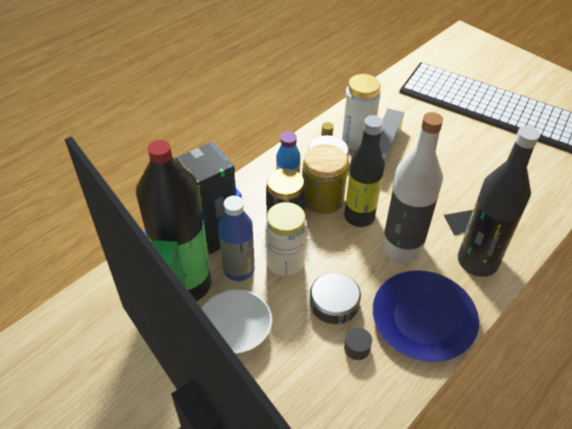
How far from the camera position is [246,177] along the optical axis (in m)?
1.223

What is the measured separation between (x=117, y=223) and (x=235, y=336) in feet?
1.427

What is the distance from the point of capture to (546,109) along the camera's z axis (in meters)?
1.354

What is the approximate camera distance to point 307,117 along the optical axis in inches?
110.21

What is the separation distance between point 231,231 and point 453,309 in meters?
0.394

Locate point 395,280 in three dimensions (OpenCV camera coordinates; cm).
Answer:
(18.8, 11.3, 103.9)

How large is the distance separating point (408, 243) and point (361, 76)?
1.196ft

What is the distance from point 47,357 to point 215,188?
367 millimetres

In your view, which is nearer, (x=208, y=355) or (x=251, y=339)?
(x=208, y=355)

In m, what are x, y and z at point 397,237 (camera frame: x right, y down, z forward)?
(0.192, 0.040, 1.039)

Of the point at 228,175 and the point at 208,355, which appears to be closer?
the point at 208,355

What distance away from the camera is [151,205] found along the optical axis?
84.9 centimetres

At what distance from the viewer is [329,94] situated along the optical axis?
2.912 m

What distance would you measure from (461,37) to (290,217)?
0.876 metres

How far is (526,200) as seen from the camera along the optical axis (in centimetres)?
92.9

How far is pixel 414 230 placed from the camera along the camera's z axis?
101.4 cm

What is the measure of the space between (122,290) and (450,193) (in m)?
0.693

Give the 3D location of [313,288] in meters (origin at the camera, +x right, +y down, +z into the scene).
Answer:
(0.046, 0.123, 1.002)

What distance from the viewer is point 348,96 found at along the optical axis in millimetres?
1190

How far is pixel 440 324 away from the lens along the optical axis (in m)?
0.994
